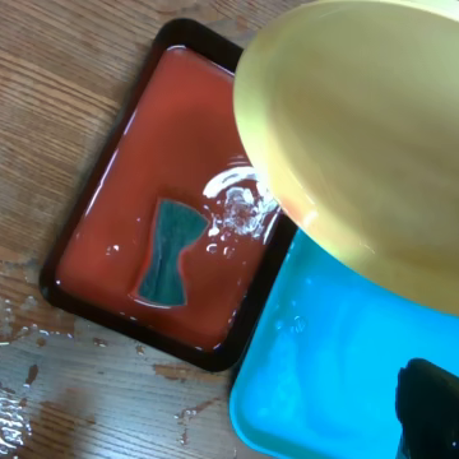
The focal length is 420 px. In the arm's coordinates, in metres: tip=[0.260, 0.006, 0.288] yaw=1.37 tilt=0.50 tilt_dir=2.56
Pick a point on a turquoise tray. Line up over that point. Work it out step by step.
Turquoise tray: pixel (342, 332)
Going straight down, the gripper lands at: (133, 270)
Gap right in the image: about 0.212 m
Gap up in the image: about -0.064 m
Image right, in the arm's axes = (cos(yaw), sin(yaw)) = (cos(1.37), sin(1.37)) = (0.199, 0.980)
Image up, in the arm's axes = (-sin(yaw), cos(yaw)) = (-0.980, 0.199)
Move = gap right * image right + gap up * image up = 0.212 * (0.199, 0.980) + (-0.064) * (-0.980, 0.199) = (0.105, 0.195) m
Target = tip + move = (0.260, 0.006) + (0.105, 0.195) = (0.365, 0.201) m
Length of the move = sqrt(0.105^2 + 0.195^2) = 0.221 m
Lined up already (within 0.02 m)? 0.221 >= 0.02, so no
